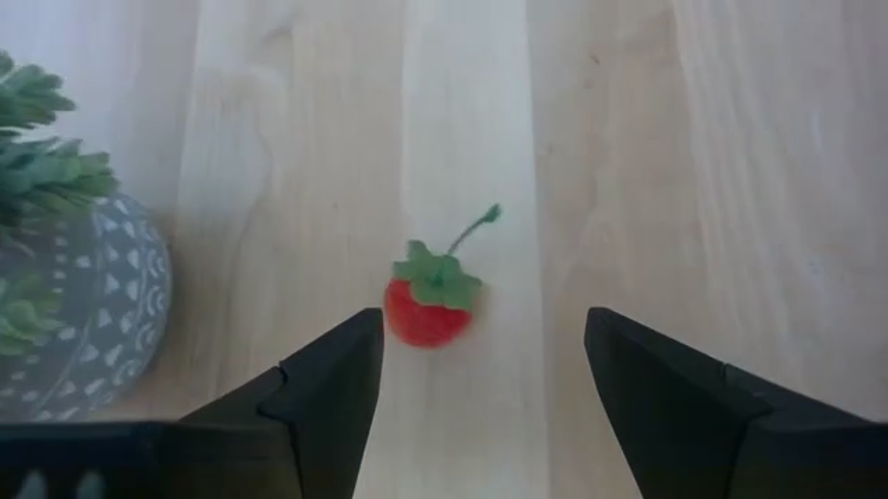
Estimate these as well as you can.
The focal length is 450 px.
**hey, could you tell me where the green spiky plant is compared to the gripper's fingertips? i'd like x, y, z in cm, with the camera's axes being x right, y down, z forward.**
(-9.9, -3.6, -0.9)

